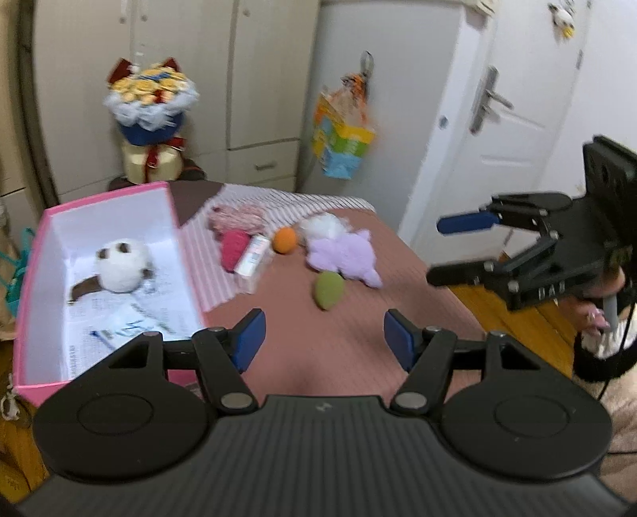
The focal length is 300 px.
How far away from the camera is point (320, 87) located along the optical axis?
1089 millimetres

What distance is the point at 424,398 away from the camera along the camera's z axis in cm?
6.0

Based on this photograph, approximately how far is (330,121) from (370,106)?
142mm

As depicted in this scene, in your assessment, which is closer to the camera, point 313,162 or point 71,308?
point 71,308

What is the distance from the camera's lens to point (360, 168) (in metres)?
1.01

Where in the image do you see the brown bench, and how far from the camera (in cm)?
[339, 342], 36.4 cm

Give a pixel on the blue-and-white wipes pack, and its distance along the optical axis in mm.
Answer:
(127, 324), 294 mm

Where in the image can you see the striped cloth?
[207, 259]

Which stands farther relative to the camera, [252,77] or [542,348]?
[542,348]

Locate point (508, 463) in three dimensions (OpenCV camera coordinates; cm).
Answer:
(3.4, 4.0, 3.5)

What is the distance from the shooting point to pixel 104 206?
0.35 m

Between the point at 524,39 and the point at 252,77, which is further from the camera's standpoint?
the point at 252,77

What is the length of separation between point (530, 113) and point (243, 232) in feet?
3.71

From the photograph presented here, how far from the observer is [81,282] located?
12.71 inches

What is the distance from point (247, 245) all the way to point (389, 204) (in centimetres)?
61.9

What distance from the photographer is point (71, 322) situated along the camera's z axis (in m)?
0.29

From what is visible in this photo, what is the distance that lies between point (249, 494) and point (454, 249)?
1.30 metres

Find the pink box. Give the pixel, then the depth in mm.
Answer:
(96, 199), 334 mm

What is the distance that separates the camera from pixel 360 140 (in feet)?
2.86

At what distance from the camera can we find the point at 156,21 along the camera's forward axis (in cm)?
61.8

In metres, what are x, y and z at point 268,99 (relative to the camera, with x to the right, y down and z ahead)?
(-0.208, -0.578, 1.063)

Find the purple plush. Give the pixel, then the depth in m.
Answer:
(344, 259), 0.442 m
